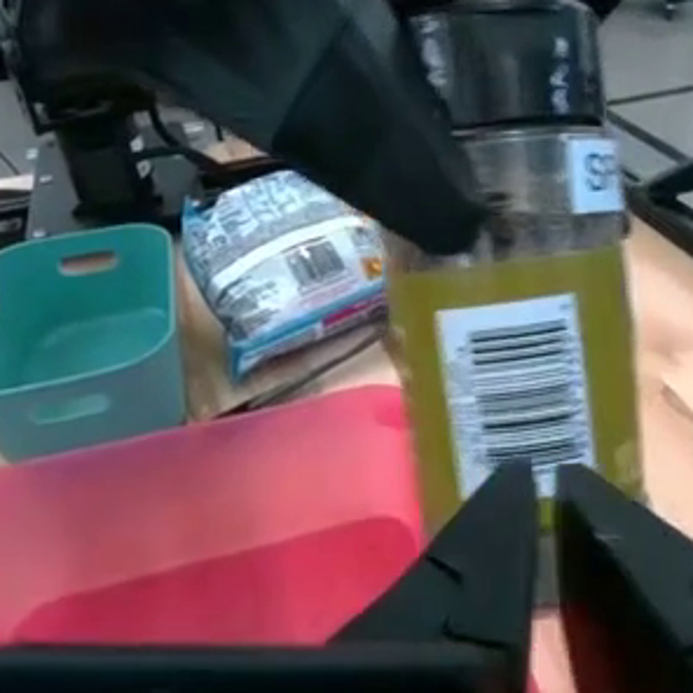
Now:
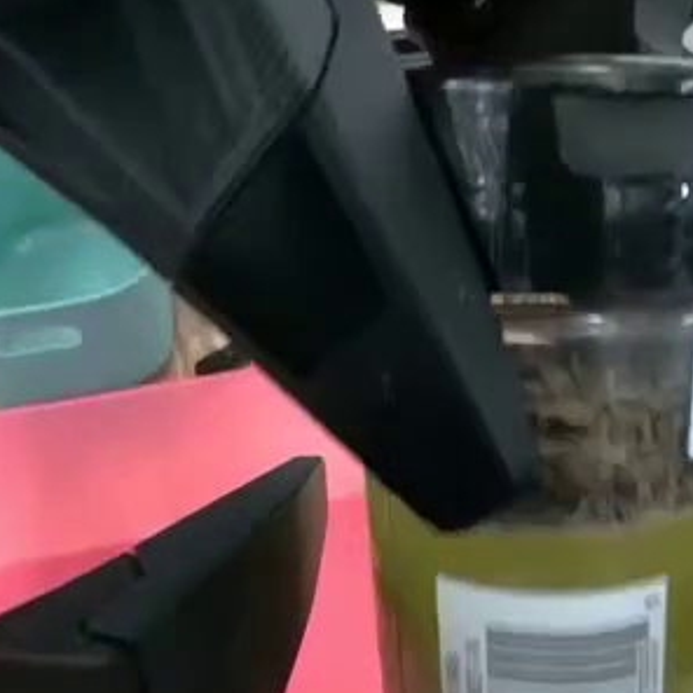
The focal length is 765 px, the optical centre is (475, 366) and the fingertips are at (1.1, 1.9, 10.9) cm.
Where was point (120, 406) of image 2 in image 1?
[154, 446]
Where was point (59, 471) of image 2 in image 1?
[97, 509]
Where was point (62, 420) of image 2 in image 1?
[99, 461]
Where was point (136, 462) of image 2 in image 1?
[165, 497]
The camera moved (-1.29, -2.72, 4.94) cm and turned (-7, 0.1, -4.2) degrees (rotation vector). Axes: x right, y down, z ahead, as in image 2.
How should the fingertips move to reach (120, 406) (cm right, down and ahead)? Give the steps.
In image 1: (154, 446)
Lens distortion: small
Without the rotation = (154, 446) rotated by (7, -0.1, 4.2) degrees = (152, 329)
Parallax in y = 329 - 406 = -77 px
Pixels from centre = 329 - 366 = -37 px
Depth = (focal length × move down - pixels from centre × move ahead) / parallax = (765 × (-2.72) - (-37) × 4.94) / (-77) = (-2080.8 - (-182.78)) / (-77) = -1898.02 / (-77) = 24.6 cm
Right of the camera = (x - centre x) × depth / focal length = (120 - 475) × 24.6 / 765 = -11.4 cm
Down from the camera = (y - centre y) × depth / focal length = (406 - 366) × 24.6 / 765 = 1.3 cm
From the fingertips = (right, down, depth) - fingertips = (-11.4, 1.3, 24.6) - (1.1, 1.9, 10.9) = (-12.5, -0.6, 13.7) cm
Between the fingers? no
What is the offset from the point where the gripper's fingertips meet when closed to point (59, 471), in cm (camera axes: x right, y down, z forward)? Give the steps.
In image 1: (97, 509)
Lens distortion: small
Without the rotation = (97, 509) rotated by (7, -0.1, 4.2) degrees = (94, 387)
Parallax in y = 387 - 471 = -84 px
Pixels from centre = 387 - 366 = 21 px
Depth = (focal length × move down - pixels from centre × move ahead) / parallax = (765 × (-2.72) - 21 × 4.94) / (-84) = (-2080.8 - 103.74) / (-84) = -2184.54 / (-84) = 26.0 cm
Right of the camera ≈ -14.3 cm
Down from the camera ≈ 3.6 cm
From the fingertips = (right, down, depth) - fingertips = (-14.3, 3.6, 26.0) - (1.1, 1.9, 10.9) = (-15.4, 1.7, 15.1) cm
Between the fingers? no
